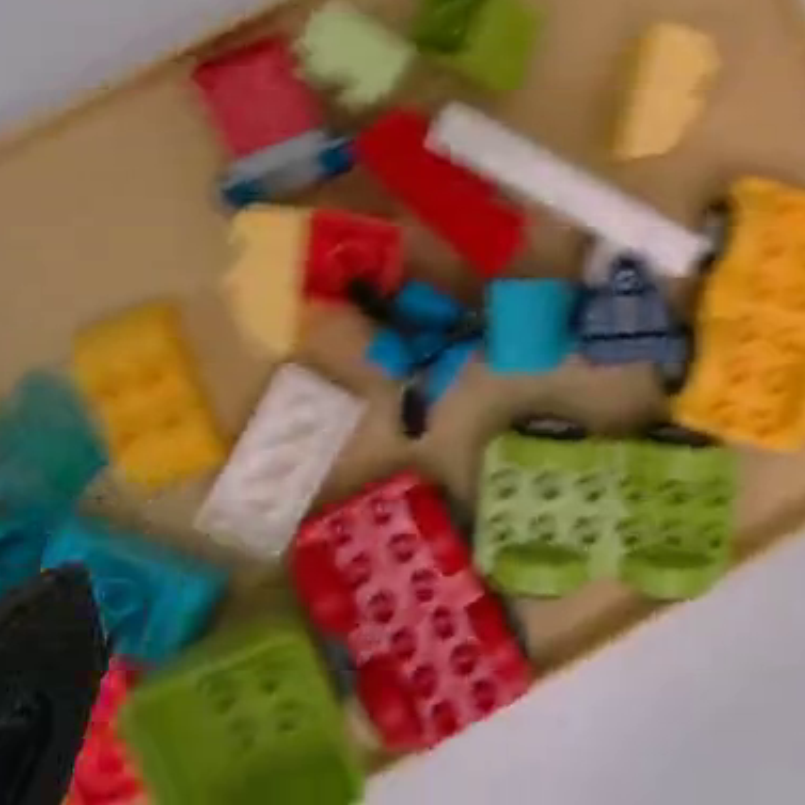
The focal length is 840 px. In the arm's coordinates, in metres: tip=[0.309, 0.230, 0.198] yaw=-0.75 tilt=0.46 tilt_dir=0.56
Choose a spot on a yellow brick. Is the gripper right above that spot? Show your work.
Yellow brick: at (146, 398)
Spot straight below the gripper: (433, 394)
Gap right in the picture ≈ -0.100 m
Gap up in the picture ≈ 0.000 m
Picture right, in the arm's axes = (cos(yaw), sin(yaw)) = (cos(-0.75), sin(-0.75)) = (0.732, -0.682)
Picture up, in the arm's axes = (-sin(yaw), cos(yaw)) = (0.682, 0.732)
Move = gap right × picture right + gap up × picture up = -0.100 × (0.732, -0.682) + 0.000 × (0.682, 0.732) = (-0.073, 0.068) m
Goal = tip + move = (0.309, 0.230) + (-0.073, 0.068) = (0.236, 0.298) m
Length of the move = √((-0.073)² + 0.068²) = 0.100 m
Lined up (within 0.02 m)? 0.100 ≥ 0.02, so no
